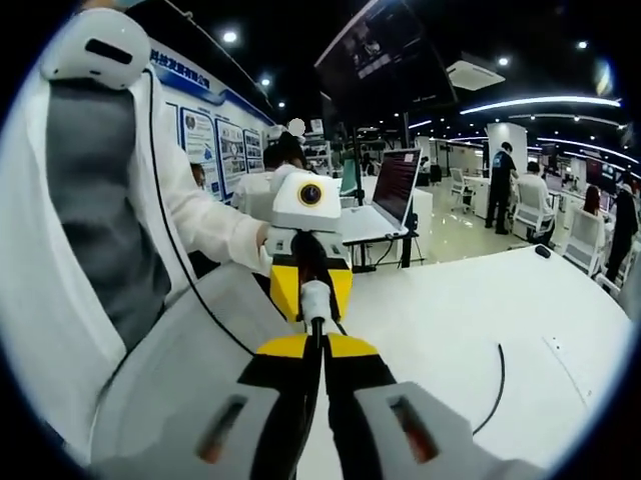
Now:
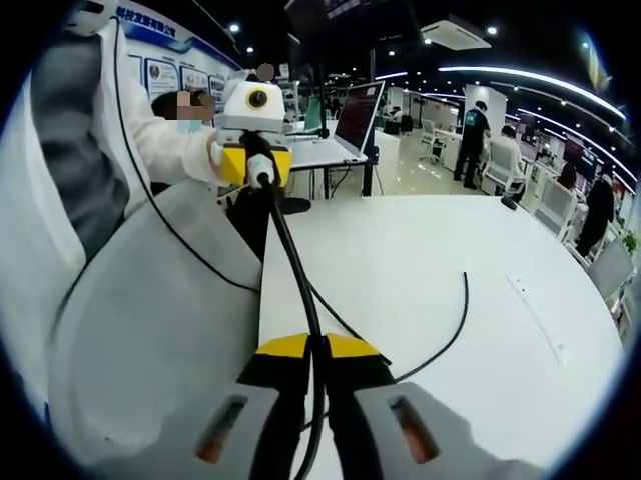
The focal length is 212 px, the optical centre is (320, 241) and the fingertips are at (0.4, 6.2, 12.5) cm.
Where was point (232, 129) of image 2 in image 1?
[283, 228]
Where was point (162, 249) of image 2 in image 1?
[206, 340]
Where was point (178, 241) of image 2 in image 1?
[223, 332]
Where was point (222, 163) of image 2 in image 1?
[271, 279]
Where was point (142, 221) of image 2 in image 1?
[185, 311]
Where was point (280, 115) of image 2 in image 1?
[335, 211]
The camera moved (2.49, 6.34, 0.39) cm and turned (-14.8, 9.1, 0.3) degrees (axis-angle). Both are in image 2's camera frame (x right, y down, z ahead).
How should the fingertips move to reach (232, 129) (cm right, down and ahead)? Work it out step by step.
Match in image 1: (283, 228)
Lens distortion: too large to triangulate
Depth by eye ≈ 21.4 cm
Right of the camera ≈ -10.5 cm
Down from the camera ≈ -13.6 cm
From the fingertips = (right, down, depth) − fingertips = (-10.5, -13.6, 21.4) − (0.4, 6.2, 12.5) = (-10.9, -19.8, 8.9) cm
Between the fingers? no
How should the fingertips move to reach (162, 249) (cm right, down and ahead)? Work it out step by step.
Match in image 1: (206, 340)
Lens distortion: too large to triangulate
Depth by eye ≈ 23.2 cm
Right of the camera ≈ -21.6 cm
Down from the camera ≈ 1.1 cm
From the fingertips = (right, down, depth) − fingertips = (-21.6, 1.1, 23.2) − (0.4, 6.2, 12.5) = (-22.0, -5.1, 10.7) cm
Between the fingers? no
